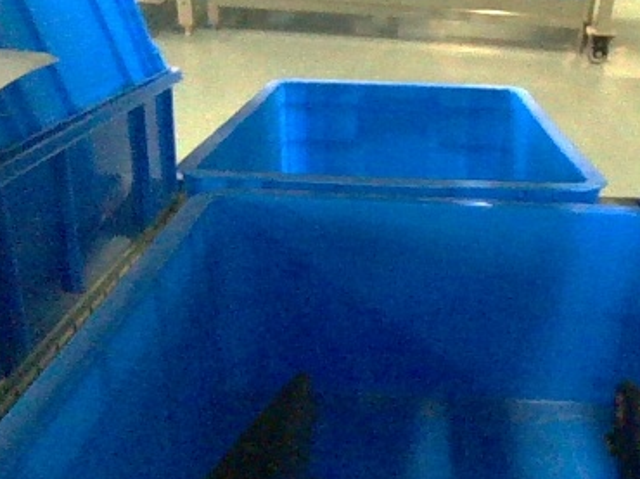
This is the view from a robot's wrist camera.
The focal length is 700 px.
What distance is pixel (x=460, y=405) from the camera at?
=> ~50.5 centimetres
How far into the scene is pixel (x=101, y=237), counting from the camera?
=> ~72.6 centimetres
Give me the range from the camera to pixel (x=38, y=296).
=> ~60.2 centimetres
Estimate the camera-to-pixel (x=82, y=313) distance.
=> ~67.6 centimetres
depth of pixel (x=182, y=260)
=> ~40.9 centimetres
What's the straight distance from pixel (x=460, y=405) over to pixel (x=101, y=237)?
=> ~40.6 centimetres
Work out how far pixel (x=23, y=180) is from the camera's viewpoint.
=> ~56.2 centimetres
